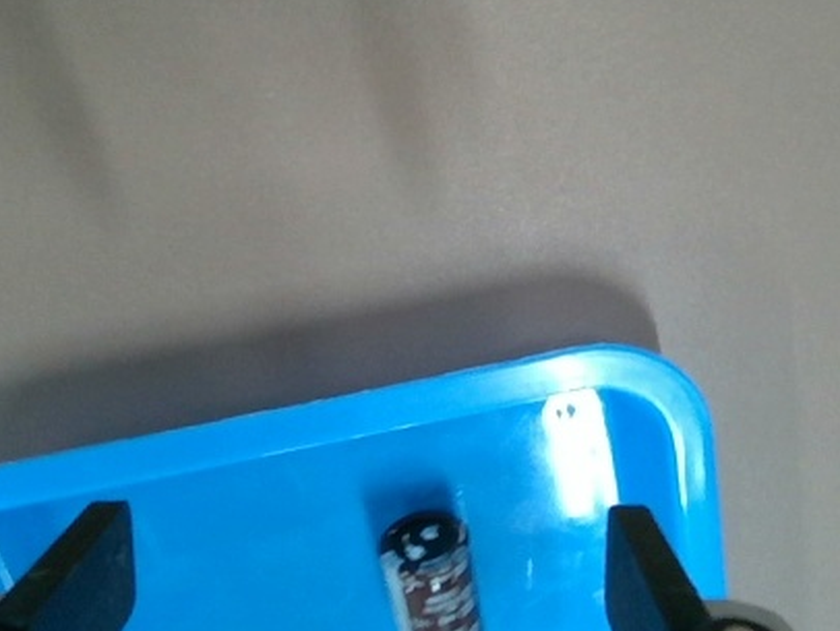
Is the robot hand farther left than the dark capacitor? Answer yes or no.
Yes

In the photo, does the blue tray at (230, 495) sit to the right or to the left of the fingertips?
left

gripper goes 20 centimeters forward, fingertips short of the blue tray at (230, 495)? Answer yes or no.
No

